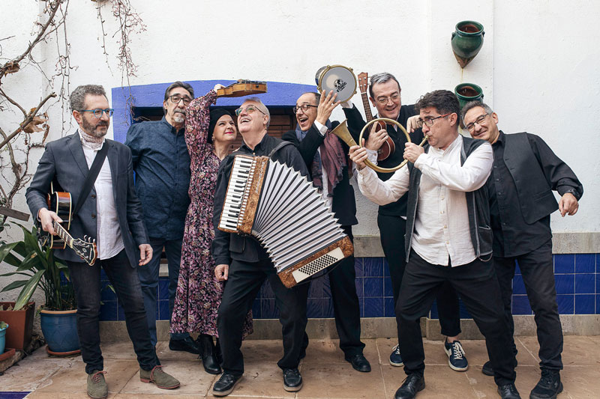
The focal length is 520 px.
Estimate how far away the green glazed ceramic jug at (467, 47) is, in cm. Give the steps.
Opposite edges: (463, 20), (463, 68)
True size ≈ 39.0 cm
Apparent size = 68 − 20 = 48 px
Distance = focal length × true size ÷ apparent size = 520 × 39.0 ÷ 48 = 422.5 cm
